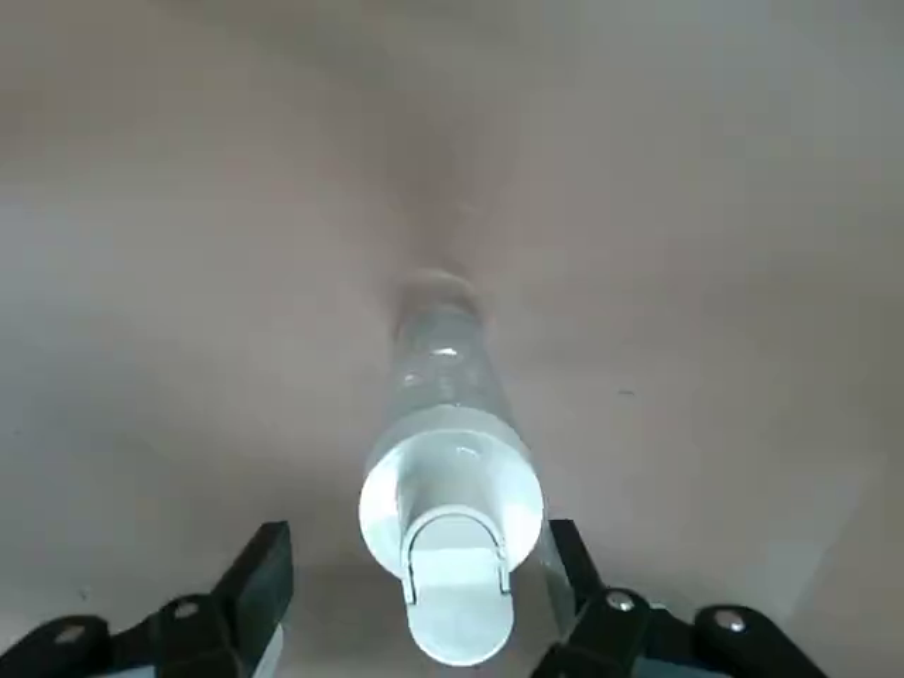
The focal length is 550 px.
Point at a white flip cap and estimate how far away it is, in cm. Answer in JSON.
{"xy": [456, 578], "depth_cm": 14.6}
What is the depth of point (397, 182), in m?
0.363
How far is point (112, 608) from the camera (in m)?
0.432
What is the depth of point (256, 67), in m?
0.341
